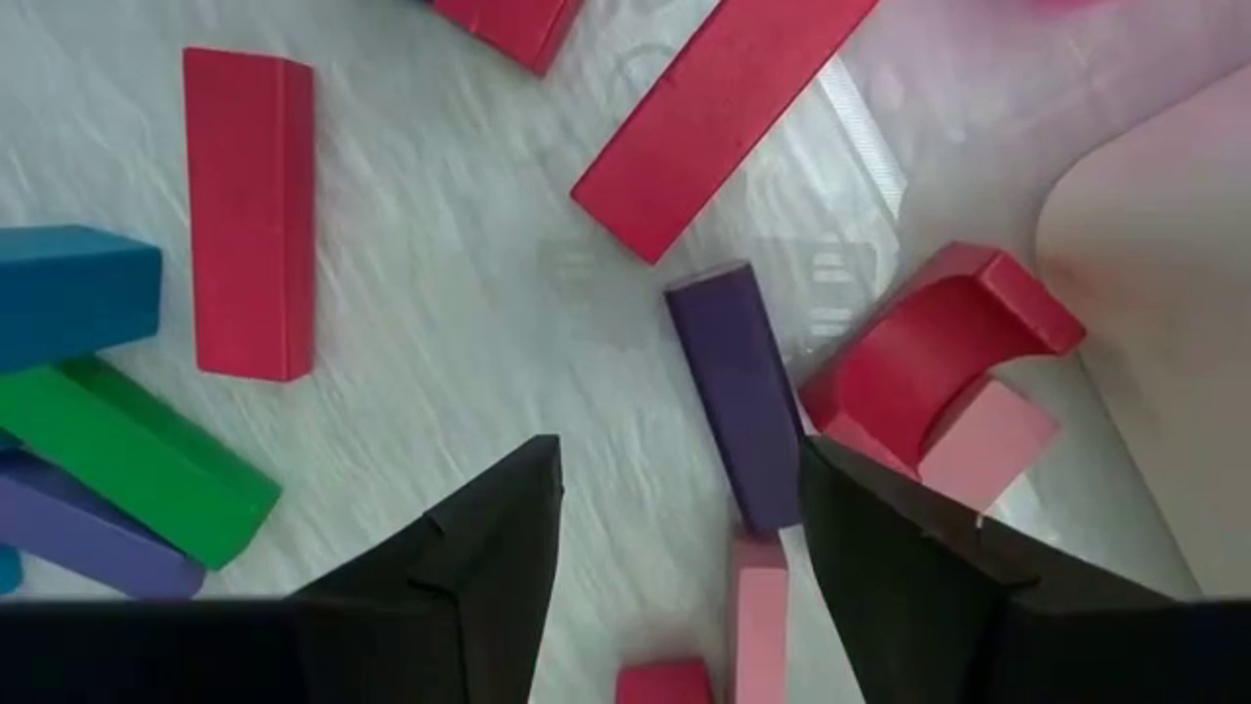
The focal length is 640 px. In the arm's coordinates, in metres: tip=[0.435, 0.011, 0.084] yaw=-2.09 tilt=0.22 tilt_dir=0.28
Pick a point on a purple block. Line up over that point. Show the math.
Purple block: pixel (718, 313)
Going straight down, the gripper lands at: (701, 370)
Error right in the picture ~ 0.004 m
Error up in the picture ~ 0.016 m
Picture right, in the arm's axes = (cos(yaw), sin(yaw)) = (cos(-2.09), sin(-2.09)) = (-0.496, -0.868)
Picture up, in the arm's axes = (-sin(yaw), cos(yaw)) = (0.868, -0.496)
Move = error right * picture right + error up * picture up = 0.004 * (-0.496, -0.868) + 0.016 * (0.868, -0.496) = (0.012, -0.011) m
Target = tip + move = (0.435, 0.011) + (0.012, -0.011) = (0.447, 0.000) m
Distance to move = sqrt(0.012**2 + (-0.011)**2) = 0.016 m
Lined up before the move (within 0.02 m)? 0.016 < 0.02, so yes
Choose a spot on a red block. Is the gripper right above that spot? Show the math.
Red block: pixel (249, 90)
Going straight down, the gripper lands at: (701, 370)
Error right in the picture ~ -0.121 m
Error up in the picture ~ 0.074 m
Picture right, in the arm's axes = (cos(yaw), sin(yaw)) = (cos(-2.09), sin(-2.09)) = (-0.496, -0.868)
Picture up, in the arm's axes = (-sin(yaw), cos(yaw)) = (0.868, -0.496)
Move = error right * picture right + error up * picture up = -0.121 * (-0.496, -0.868) + 0.074 * (0.868, -0.496) = (0.124, 0.068) m
Target = tip + move = (0.435, 0.011) + (0.124, 0.068) = (0.559, 0.079) m
Distance to move = sqrt(0.124**2 + 0.068**2) = 0.141 m
Lined up (within 0.02 m)? 0.141 >= 0.02, so no
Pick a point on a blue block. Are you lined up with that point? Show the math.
Blue block: pixel (81, 274)
Going straight down, the gripper lands at: (701, 370)
Error right in the picture ~ -0.167 m
Error up in the picture ~ 0.026 m
Picture right, in the arm's axes = (cos(yaw), sin(yaw)) = (cos(-2.09), sin(-2.09)) = (-0.496, -0.868)
Picture up, in the arm's axes = (-sin(yaw), cos(yaw)) = (0.868, -0.496)
Move = error right * picture right + error up * picture up = -0.167 * (-0.496, -0.868) + 0.026 * (0.868, -0.496) = (0.105, 0.132) m
Target = tip + move = (0.435, 0.011) + (0.105, 0.132) = (0.540, 0.143) m
Distance to move = sqrt(0.105**2 + 0.132**2) = 0.169 m
Lined up (within 0.02 m)? 0.169 >= 0.02, so no
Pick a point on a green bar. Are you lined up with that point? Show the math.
Green bar: pixel (85, 417)
Going straight down, the gripper lands at: (701, 370)
Error right in the picture ~ -0.188 m
Error up in the picture ~ -0.020 m
Picture right, in the arm's axes = (cos(yaw), sin(yaw)) = (cos(-2.09), sin(-2.09)) = (-0.496, -0.868)
Picture up, in the arm's axes = (-sin(yaw), cos(yaw)) = (0.868, -0.496)
Move = error right * picture right + error up * picture up = -0.188 * (-0.496, -0.868) + (-0.020) * (0.868, -0.496) = (0.076, 0.173) m
Target = tip + move = (0.435, 0.011) + (0.076, 0.173) = (0.511, 0.184) m
Distance to move = sqrt(0.076**2 + 0.173**2) = 0.189 m
Lined up (within 0.02 m)? 0.189 >= 0.02, so no
